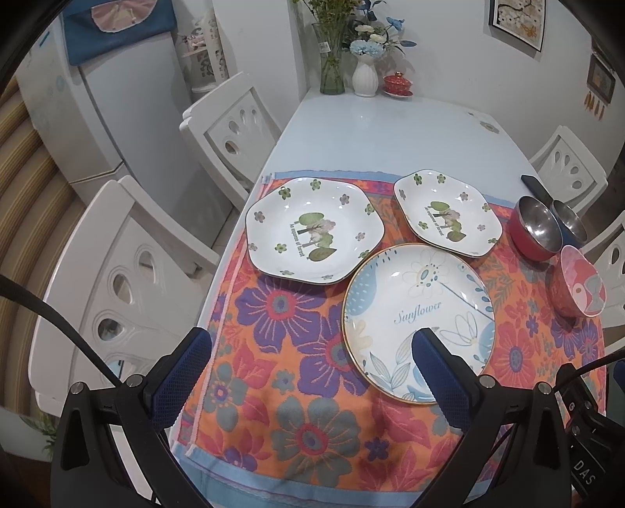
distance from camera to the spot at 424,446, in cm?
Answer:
Close to 18.5 cm.
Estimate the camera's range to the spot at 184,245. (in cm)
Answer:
Approximately 39.2 cm.
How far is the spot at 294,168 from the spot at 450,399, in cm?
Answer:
Straight line: 46.4 cm.
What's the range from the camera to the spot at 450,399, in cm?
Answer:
It's about 6.7 cm away.
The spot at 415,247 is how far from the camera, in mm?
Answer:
Approximately 296 mm.
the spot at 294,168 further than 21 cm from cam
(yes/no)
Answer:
Yes.
